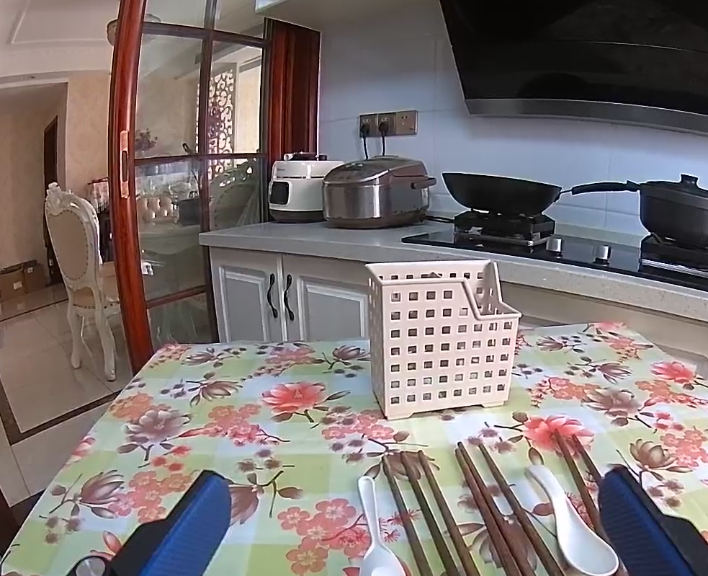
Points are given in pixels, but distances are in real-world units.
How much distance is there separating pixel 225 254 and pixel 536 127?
3.514 feet

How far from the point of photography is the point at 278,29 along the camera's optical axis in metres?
1.659

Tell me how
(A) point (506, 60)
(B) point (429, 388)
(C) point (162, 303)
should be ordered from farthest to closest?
(C) point (162, 303)
(A) point (506, 60)
(B) point (429, 388)

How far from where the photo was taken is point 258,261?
1.307 meters

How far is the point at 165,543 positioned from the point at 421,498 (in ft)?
0.936

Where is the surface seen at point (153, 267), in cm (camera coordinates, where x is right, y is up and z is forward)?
(-72.6, 9.3, 149.3)

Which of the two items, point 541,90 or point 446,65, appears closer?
point 541,90

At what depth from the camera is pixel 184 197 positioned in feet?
5.143

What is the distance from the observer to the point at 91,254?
82.18 inches

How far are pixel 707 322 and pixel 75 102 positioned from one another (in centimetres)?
550.5

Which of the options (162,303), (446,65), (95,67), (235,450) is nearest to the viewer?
(235,450)

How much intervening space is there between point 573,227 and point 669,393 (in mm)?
900

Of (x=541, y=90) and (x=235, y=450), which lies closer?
(x=235, y=450)

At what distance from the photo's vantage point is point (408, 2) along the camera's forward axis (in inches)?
53.69

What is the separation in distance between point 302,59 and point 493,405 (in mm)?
1761

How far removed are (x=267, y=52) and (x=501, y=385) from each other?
1757 mm

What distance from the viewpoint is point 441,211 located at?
5.009 ft

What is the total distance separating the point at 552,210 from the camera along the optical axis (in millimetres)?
1288

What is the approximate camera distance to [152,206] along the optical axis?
4.800 ft

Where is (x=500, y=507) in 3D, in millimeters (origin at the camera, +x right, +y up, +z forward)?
(113, -171, 305)

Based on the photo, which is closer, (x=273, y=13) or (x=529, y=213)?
(x=529, y=213)

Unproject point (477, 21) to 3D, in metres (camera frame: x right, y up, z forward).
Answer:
(0.316, 0.775, 1.076)

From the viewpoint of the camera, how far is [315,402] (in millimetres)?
492
